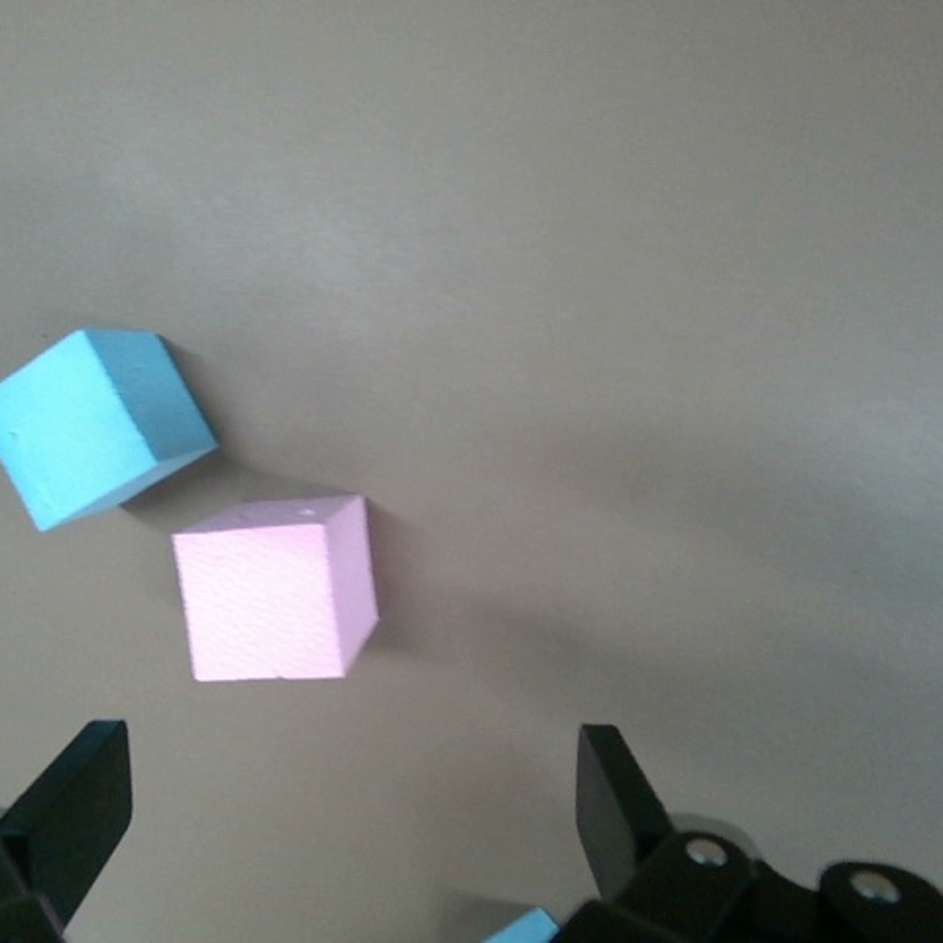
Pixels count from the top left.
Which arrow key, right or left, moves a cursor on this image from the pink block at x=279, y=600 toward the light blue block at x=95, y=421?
left
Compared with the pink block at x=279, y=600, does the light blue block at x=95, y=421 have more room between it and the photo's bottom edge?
yes
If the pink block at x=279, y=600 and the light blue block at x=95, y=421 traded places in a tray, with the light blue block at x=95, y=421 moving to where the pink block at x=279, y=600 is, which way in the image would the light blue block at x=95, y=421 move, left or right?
right
